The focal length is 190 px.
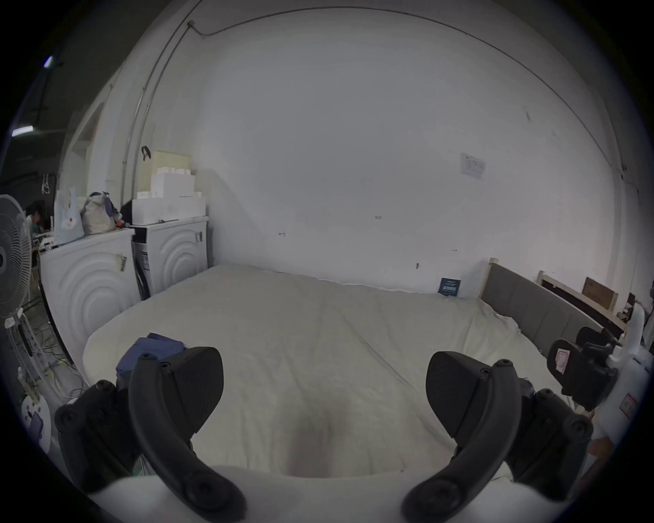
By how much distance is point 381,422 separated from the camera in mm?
365

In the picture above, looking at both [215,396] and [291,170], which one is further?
[291,170]

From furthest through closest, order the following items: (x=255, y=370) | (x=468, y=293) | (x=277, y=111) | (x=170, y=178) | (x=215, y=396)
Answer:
(x=468, y=293), (x=277, y=111), (x=170, y=178), (x=255, y=370), (x=215, y=396)

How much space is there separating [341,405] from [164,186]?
4.482 ft

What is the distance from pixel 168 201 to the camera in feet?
2.906

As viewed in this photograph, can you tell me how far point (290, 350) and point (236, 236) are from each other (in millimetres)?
1105

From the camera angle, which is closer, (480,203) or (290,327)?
(290,327)

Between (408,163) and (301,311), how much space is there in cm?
112.6

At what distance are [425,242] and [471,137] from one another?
0.911 m

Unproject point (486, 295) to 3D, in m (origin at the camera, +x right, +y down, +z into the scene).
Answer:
(1.150, 0.242, 1.072)

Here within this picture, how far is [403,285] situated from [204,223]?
1537 millimetres

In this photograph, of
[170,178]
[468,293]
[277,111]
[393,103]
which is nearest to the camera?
[170,178]

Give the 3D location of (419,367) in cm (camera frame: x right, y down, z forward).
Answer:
(32.2, 36.7, 56.1)

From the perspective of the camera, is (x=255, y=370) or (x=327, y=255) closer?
(x=255, y=370)

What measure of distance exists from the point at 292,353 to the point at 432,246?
114.0 centimetres

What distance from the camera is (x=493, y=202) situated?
1065 millimetres

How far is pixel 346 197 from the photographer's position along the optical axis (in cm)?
122.3

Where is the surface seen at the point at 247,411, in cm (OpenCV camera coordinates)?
(-19.5, 36.6, 35.4)

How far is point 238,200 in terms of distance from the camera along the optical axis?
4.329 ft

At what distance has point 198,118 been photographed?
1.169 metres

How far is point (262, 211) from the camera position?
131.9 centimetres

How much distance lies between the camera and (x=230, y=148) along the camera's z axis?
1224 millimetres

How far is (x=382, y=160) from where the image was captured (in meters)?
1.130
